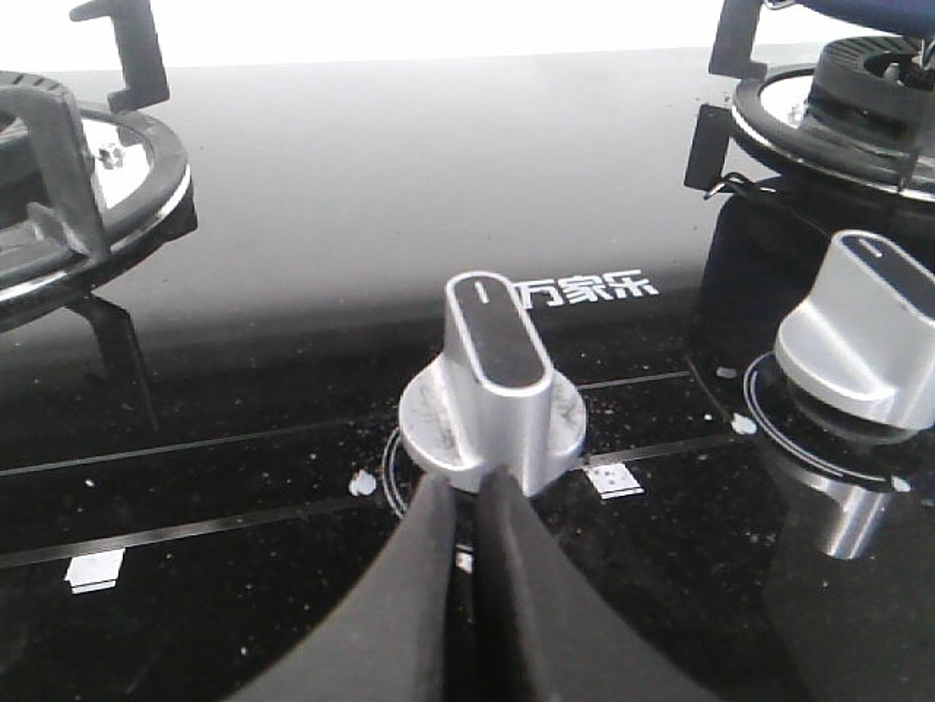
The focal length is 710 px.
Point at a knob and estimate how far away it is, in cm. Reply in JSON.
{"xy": [491, 405], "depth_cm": 13.4}
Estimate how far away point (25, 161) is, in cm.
26.0
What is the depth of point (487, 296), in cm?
16.0
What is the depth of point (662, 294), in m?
0.241
